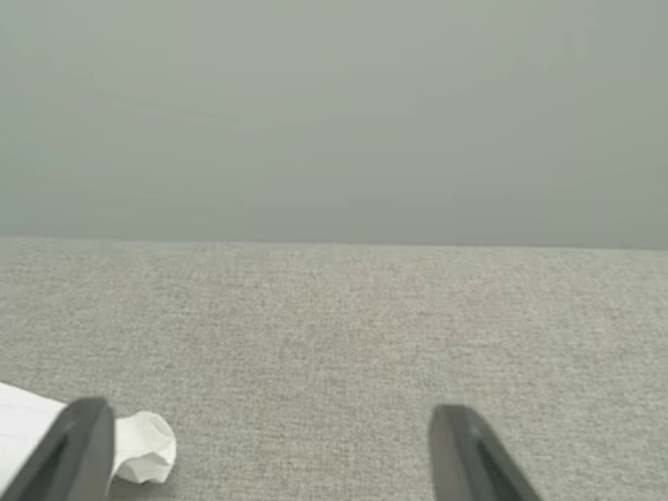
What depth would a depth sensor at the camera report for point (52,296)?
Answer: around 34.5 centimeters
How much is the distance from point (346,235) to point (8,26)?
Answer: around 29.7 centimeters
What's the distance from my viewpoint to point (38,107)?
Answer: around 60.3 centimeters
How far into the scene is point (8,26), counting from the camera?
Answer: around 57.3 centimeters
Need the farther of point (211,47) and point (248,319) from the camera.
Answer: point (211,47)
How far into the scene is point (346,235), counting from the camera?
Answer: around 65.3 centimeters
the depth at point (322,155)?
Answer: around 62.0 centimeters
